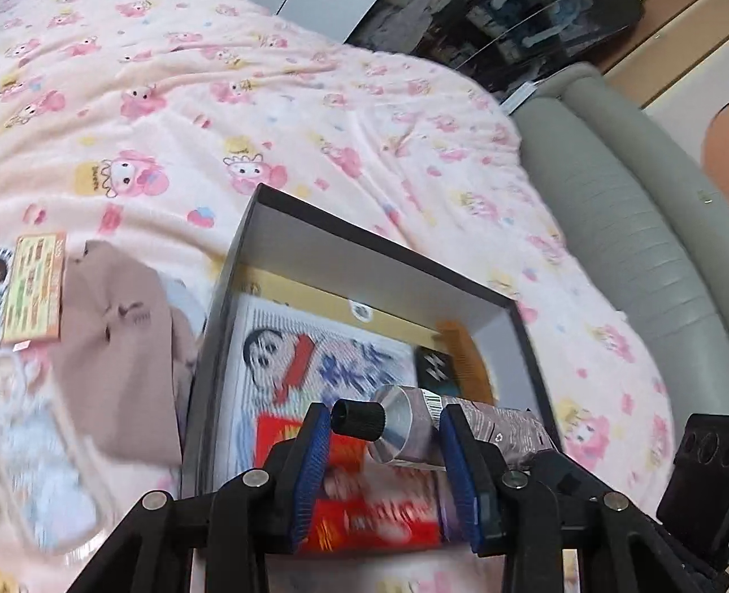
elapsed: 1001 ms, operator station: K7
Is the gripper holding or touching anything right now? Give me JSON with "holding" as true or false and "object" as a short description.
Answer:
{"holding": true, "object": "clear bottle with a black ridged cap"}
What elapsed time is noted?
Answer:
The elapsed time noted is 1001 ms.
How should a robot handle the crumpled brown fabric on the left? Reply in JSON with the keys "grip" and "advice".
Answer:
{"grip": "gentle pinch on a raised fold", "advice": "Lift it slowly straight up so it doesn't drag the things lying beside it."}
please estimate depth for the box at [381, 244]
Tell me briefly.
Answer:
It's roughly 285 mm from the lens.
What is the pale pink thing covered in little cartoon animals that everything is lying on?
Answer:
A patterned cloth or sheet
